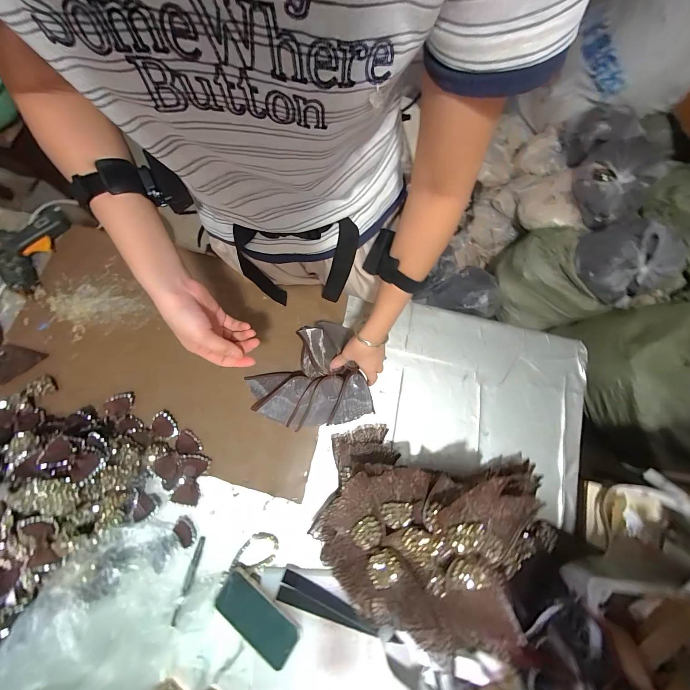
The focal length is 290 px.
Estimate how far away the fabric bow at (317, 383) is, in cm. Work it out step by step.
Opposite edges: (250, 408), (357, 367)
Physical size ≈ 23.2 cm
Size in the image = √((357 − 250)² + (408 − 367)²) = 115 px
Depth = focal length × physical size ÷ size in the image = 290 × 23.2 ÷ 115 = 58.5 cm
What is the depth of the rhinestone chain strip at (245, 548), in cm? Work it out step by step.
Opposite edges: (264, 531), (230, 571)
Physical size ≈ 9.8 cm
Size in the image = √((264 − 230)² + (571 − 531)²) = 52 px
Depth = focal length × physical size ÷ size in the image = 290 × 9.8 ÷ 52 = 54.7 cm
